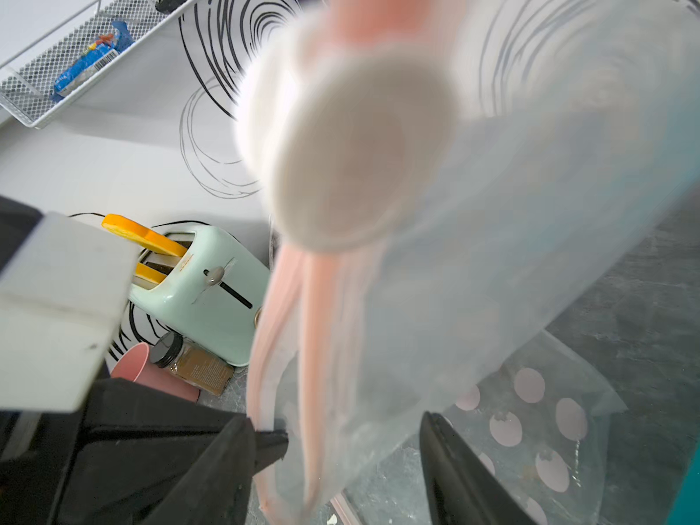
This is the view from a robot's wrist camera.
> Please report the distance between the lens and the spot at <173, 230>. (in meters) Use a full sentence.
From the viewpoint of this photo, the spot at <173, 230> is 0.503 meters away.
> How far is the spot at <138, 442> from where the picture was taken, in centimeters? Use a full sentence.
The range from the camera to the spot at <138, 442> is 10.0 centimeters.
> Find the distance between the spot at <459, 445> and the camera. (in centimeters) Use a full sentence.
From the viewpoint of this photo, the spot at <459, 445> is 7.9 centimeters away.
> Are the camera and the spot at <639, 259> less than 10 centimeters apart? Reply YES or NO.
NO
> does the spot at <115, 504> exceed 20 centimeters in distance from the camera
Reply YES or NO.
NO
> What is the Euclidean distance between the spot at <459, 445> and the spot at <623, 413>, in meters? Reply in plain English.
Straight-line distance, the spot at <459, 445> to the spot at <623, 413>: 0.233 meters.
